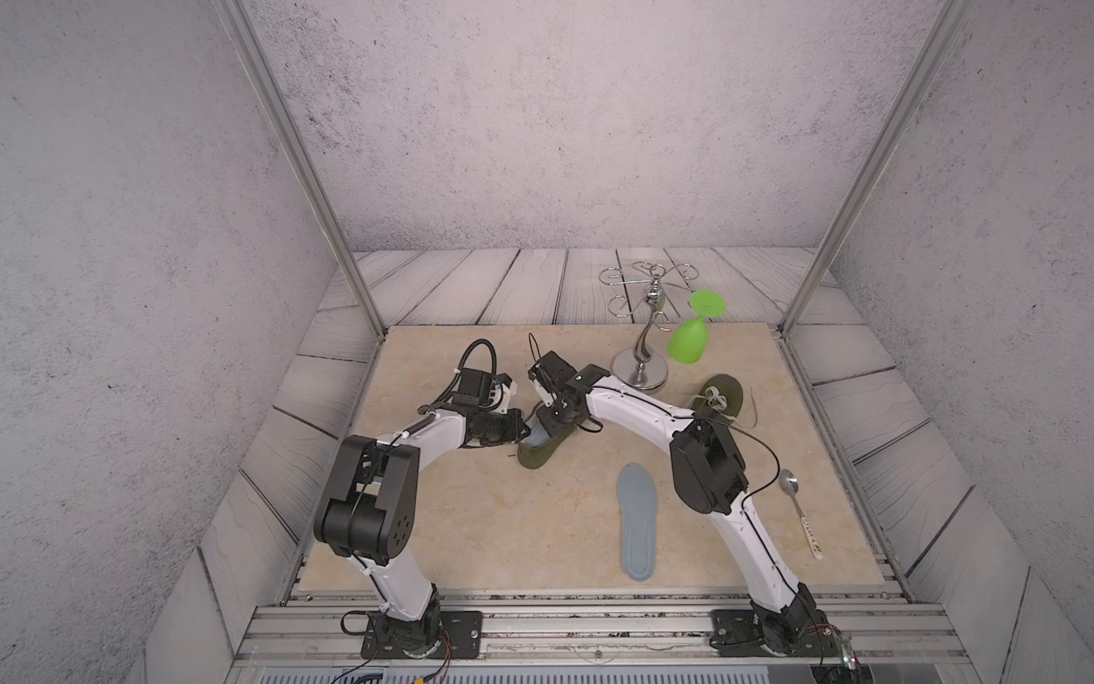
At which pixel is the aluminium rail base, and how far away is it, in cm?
(568, 626), 76.1 cm
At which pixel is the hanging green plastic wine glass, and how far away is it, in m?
(688, 340), 0.966 m
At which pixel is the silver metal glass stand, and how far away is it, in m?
(647, 288), 0.924 m
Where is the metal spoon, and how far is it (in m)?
(816, 550), 0.828 m
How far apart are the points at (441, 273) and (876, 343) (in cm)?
103.5
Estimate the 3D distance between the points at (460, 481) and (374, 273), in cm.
59.5
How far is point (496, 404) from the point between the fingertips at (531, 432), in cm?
13.6
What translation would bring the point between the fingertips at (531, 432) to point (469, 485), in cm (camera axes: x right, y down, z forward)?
-13.3, 11.2, -1.4
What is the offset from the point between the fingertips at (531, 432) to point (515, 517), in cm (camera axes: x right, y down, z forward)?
-2.9, 16.4, -6.3
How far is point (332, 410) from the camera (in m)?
1.034
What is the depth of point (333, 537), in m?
0.485
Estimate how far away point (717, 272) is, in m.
1.138
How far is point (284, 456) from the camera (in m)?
0.839
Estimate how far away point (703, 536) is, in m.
0.861
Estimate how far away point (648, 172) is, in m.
0.937
